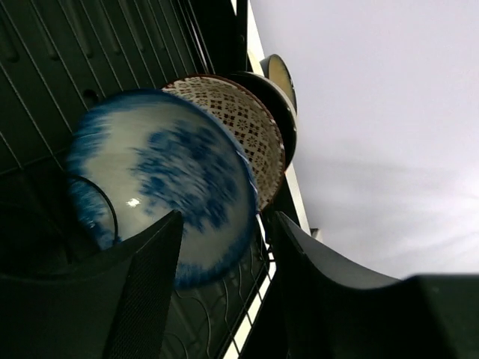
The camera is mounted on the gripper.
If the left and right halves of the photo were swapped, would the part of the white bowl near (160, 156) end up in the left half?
no
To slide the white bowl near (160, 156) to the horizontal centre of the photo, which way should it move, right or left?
right
